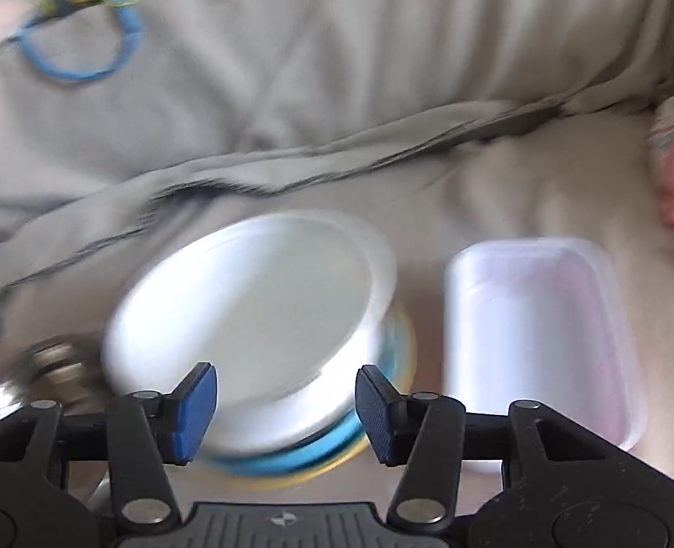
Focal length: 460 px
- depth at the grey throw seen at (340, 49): 50.8cm
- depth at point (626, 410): 24.4cm
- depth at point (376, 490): 24.4cm
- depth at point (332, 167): 51.9cm
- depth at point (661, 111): 45.8cm
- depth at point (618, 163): 43.4cm
